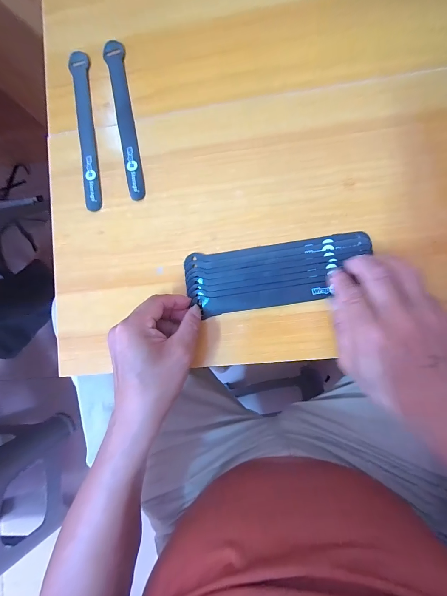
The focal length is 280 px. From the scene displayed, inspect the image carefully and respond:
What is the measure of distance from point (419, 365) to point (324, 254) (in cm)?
13.8

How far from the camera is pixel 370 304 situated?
0.234m

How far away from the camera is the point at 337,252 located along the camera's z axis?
299mm

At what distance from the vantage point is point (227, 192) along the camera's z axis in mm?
322

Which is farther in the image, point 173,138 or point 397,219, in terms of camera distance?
point 173,138

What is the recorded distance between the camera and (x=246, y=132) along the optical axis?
12.90 inches

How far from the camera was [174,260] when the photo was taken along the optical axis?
0.324 meters

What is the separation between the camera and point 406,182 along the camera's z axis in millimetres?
302

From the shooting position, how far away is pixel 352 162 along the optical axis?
308mm

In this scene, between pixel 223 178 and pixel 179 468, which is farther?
pixel 179 468

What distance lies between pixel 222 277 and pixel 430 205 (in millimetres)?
234

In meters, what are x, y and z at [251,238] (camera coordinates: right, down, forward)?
(0.031, -0.067, 0.315)

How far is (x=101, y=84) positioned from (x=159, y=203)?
7.05 inches

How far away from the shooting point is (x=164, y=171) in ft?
1.097

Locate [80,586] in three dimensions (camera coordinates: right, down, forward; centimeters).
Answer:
(-11.9, 24.1, 23.5)

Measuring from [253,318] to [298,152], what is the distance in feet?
0.633

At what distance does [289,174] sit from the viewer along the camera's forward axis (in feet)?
1.030

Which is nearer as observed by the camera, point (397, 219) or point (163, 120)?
point (397, 219)

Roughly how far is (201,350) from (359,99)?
12.70 inches

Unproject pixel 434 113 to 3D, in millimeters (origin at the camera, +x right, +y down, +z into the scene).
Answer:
(226, -197, 301)

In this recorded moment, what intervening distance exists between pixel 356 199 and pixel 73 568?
1.449 feet
